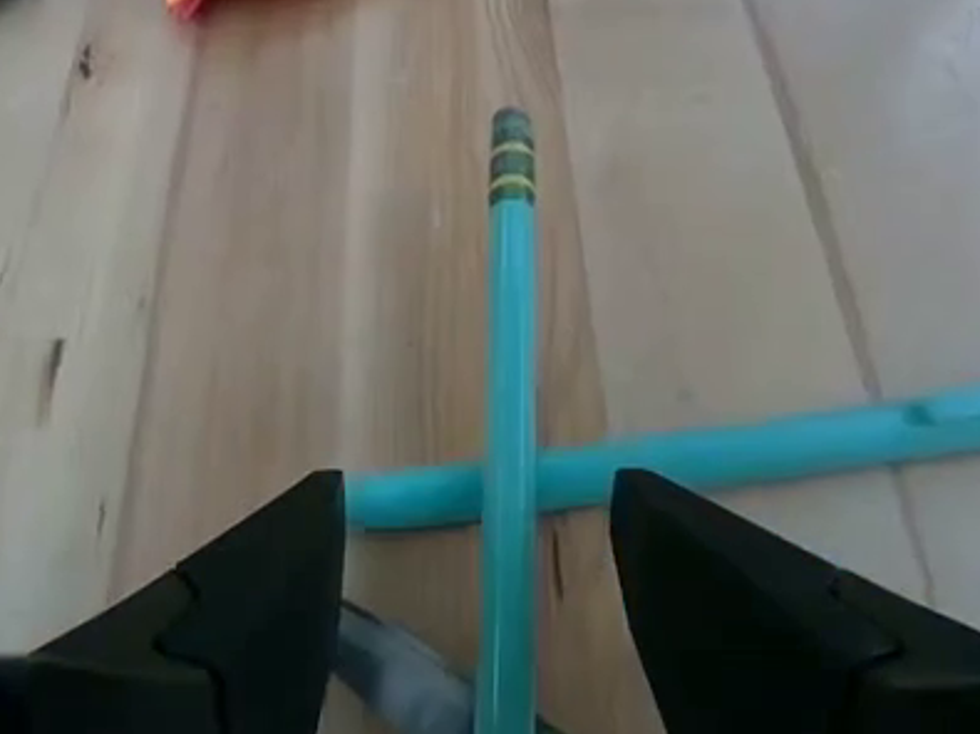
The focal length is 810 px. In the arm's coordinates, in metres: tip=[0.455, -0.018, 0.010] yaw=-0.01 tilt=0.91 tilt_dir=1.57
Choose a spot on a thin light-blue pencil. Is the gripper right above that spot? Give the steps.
Thin light-blue pencil: at (504, 440)
Going straight down, the gripper lands at: (480, 536)
Gap right in the image ≈ 0.005 m
Gap up in the image ≈ 0.014 m
Image right, in the arm's axes = (cos(yaw), sin(yaw)) = (cos(-0.01), sin(-0.01)) = (1.000, -0.010)
Image up, in the arm's axes = (-sin(yaw), cos(yaw)) = (0.010, 1.000)
Move = gap right × image right + gap up × image up = 0.005 × (1.000, -0.010) + 0.014 × (0.010, 1.000) = (0.005, 0.014) m
Target = tip + move = (0.455, -0.018) + (0.005, 0.014) = (0.460, -0.004) m
Distance to move = √(0.005² + 0.014²) = 0.015 m
Lined up (within 0.02 m)? 0.015 < 0.02, so yes
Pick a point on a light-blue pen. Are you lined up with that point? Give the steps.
Light-blue pen: at (777, 447)
Going straight down, the gripper lands at: (480, 536)
Gap right in the image ≈ 0.047 m
Gap up in the image ≈ 0.013 m
Image right, in the arm's axes = (cos(yaw), sin(yaw)) = (cos(-0.01), sin(-0.01)) = (1.000, -0.010)
Image up, in the arm's axes = (-sin(yaw), cos(yaw)) = (0.010, 1.000)
Move = gap right × image right + gap up × image up = 0.047 × (1.000, -0.010) + 0.013 × (0.010, 1.000) = (0.047, 0.013) m
Target = tip + move = (0.455, -0.018) + (0.047, 0.013) = (0.502, -0.005) m
Distance to move = √(0.047² + 0.013²) = 0.049 m
Lined up (within 0.02 m)? 0.049 ≥ 0.02, so no
